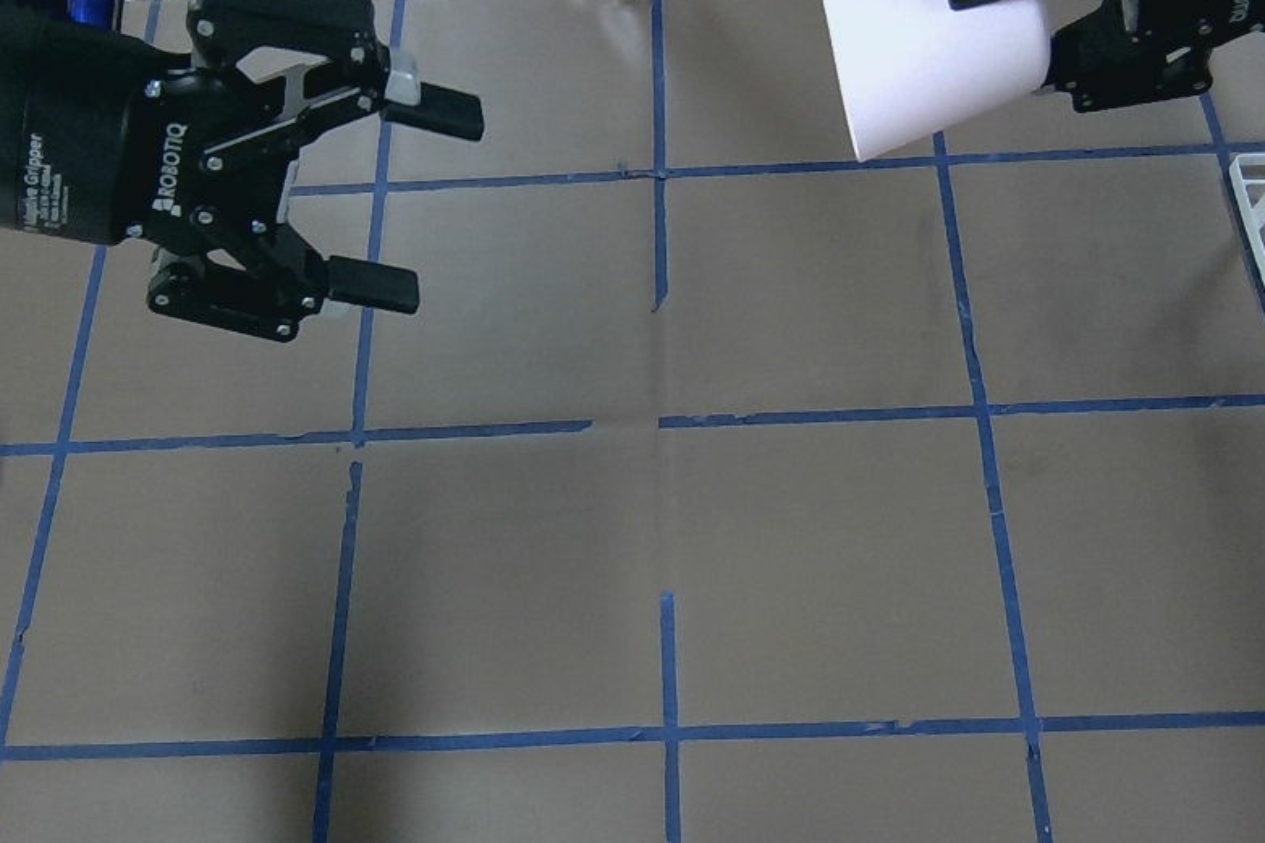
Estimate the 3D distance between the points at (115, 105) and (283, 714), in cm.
53.6
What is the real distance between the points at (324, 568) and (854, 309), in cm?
46.2
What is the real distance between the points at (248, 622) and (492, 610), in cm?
18.1
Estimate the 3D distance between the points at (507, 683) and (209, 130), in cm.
50.1
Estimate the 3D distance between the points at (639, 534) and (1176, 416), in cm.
42.0
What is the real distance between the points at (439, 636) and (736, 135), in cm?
50.1
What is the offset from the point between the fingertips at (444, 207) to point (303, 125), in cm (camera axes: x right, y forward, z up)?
-3.8, -5.9, 1.6
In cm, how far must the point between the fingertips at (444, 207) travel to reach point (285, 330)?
8.5
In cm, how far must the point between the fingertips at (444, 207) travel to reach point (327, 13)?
8.8
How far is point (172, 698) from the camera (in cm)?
81.2
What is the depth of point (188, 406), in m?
0.91
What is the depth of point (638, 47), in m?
1.04
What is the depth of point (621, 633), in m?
0.82
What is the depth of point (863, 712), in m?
0.79
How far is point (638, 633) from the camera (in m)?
0.81
